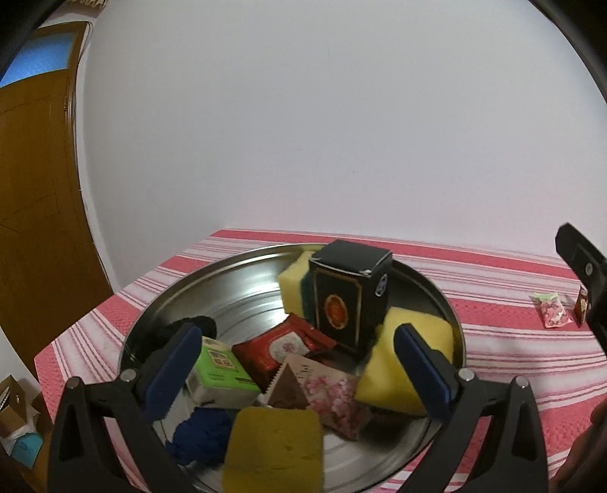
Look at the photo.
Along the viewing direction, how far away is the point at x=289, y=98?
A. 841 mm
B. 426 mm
B. 426 mm
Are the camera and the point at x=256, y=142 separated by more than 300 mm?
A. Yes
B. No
A. Yes
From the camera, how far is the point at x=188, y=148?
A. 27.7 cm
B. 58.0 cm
B. 58.0 cm
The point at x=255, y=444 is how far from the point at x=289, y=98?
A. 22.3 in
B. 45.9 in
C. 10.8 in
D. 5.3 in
A. 22.3 in
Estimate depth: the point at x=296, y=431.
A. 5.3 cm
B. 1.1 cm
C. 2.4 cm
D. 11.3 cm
D. 11.3 cm
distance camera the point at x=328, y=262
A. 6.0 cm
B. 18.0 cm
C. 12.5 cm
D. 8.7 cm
B. 18.0 cm
